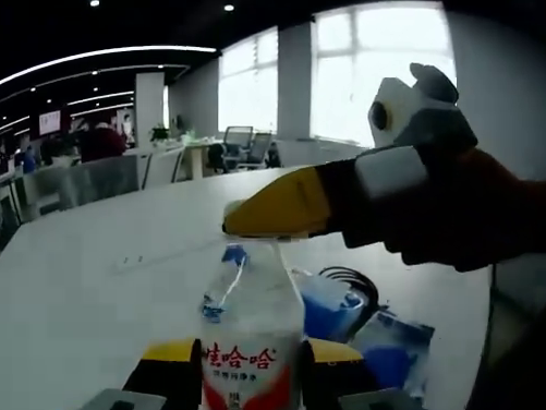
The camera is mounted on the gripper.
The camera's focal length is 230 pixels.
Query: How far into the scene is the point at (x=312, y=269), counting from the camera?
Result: 42.0 centimeters
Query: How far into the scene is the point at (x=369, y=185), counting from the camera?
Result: 9.3 centimeters
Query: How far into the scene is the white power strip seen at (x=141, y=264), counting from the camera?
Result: 40.6 centimeters
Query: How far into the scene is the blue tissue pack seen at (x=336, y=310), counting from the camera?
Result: 25.0 centimeters
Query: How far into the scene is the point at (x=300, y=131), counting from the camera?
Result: 317.4 centimeters
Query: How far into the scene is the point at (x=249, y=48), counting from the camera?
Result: 359.3 centimeters
